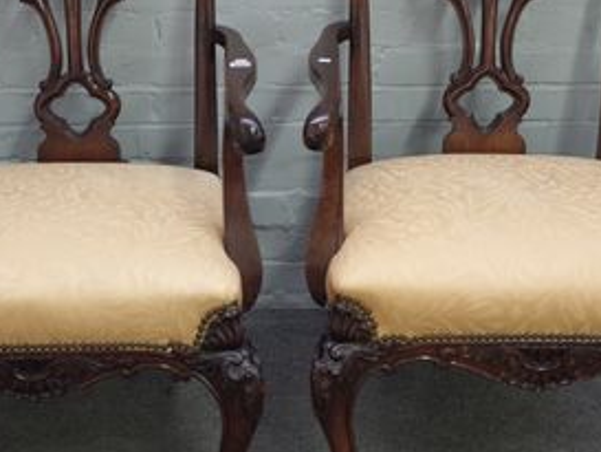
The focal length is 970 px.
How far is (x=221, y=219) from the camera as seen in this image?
1.50m

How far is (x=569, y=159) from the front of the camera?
170cm

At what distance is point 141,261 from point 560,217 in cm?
62

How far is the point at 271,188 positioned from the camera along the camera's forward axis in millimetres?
2070

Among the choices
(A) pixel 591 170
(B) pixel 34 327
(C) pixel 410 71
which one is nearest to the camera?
(B) pixel 34 327

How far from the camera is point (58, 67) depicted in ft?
5.72

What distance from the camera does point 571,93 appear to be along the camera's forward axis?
1971 mm

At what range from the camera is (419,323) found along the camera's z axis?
1.37 metres

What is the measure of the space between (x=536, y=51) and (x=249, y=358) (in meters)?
0.93

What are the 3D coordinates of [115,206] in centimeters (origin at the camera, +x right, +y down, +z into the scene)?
(-29, -3, 150)

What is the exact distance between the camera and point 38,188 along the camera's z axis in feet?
5.12

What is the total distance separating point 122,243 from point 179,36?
2.13ft

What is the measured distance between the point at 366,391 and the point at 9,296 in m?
0.82

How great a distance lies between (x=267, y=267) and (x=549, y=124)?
678mm

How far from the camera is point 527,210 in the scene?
4.81 ft

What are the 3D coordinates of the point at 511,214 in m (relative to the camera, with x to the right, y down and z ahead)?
(0.32, -0.02, 1.45)

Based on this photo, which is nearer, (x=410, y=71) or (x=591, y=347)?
(x=591, y=347)

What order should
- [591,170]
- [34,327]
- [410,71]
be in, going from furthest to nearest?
[410,71], [591,170], [34,327]

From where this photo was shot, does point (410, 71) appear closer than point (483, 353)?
No

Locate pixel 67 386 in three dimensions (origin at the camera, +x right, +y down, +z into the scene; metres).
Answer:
(-0.33, 0.23, 1.39)

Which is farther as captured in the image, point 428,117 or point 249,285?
point 428,117

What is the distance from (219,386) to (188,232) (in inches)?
9.0

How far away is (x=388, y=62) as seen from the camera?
1.94 m
